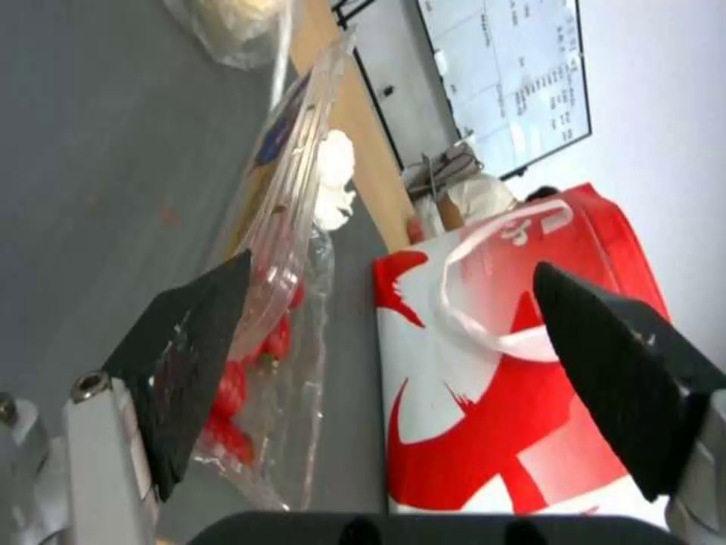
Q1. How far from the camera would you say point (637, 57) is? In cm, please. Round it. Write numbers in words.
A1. two hundred eighty-four centimetres

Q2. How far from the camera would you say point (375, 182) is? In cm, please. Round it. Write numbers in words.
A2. sixty-six centimetres

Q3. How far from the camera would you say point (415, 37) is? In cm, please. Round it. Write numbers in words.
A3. three hundred thirty-four centimetres

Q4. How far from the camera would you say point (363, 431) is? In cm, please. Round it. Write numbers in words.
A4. thirty-eight centimetres

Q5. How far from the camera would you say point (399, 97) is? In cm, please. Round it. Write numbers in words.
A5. three hundred sixty-seven centimetres

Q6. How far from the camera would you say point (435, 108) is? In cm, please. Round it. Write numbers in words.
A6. three hundred seventy-two centimetres

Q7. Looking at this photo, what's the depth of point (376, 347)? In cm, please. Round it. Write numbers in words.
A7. forty-eight centimetres

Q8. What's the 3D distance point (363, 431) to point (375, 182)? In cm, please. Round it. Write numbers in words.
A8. thirty-seven centimetres

